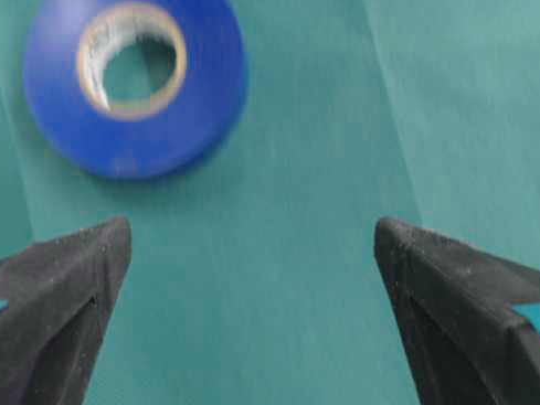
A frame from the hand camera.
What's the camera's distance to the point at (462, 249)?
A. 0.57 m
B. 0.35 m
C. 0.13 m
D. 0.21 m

C

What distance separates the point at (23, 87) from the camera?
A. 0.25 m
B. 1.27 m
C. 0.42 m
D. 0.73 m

A

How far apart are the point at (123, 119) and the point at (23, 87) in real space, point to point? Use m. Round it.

0.05 m

